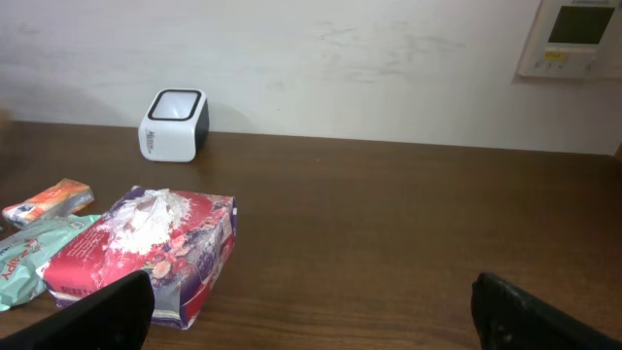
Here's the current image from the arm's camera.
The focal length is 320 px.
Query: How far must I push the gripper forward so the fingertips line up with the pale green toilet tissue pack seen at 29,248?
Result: 160 millimeters.
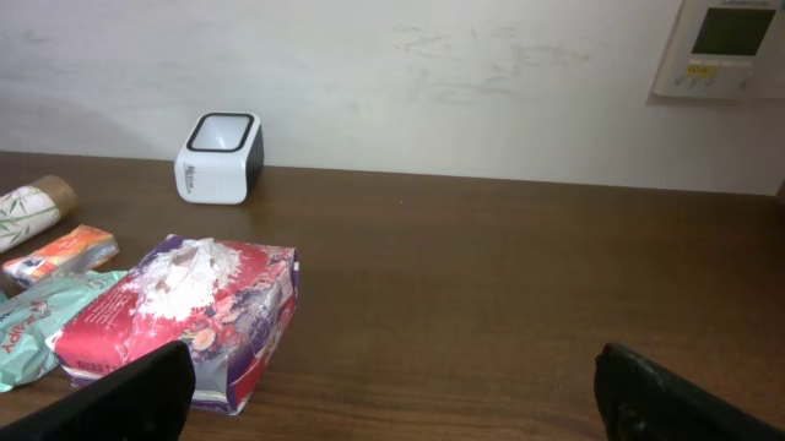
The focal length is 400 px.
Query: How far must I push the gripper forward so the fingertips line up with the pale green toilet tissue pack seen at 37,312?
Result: 160 millimeters.
